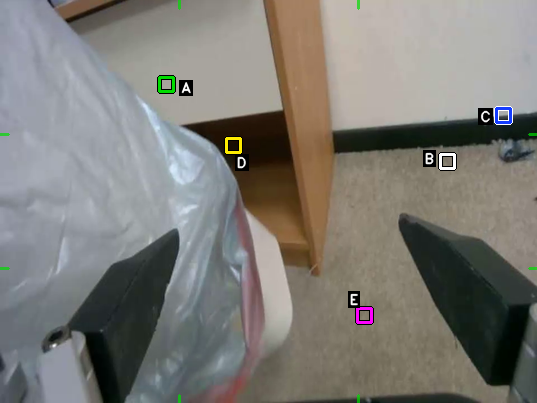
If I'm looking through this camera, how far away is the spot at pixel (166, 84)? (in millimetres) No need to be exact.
413
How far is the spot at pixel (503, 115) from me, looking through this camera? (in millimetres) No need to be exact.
664
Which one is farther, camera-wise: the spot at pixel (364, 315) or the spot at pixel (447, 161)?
spot at pixel (447, 161)
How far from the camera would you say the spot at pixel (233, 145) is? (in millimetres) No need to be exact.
767
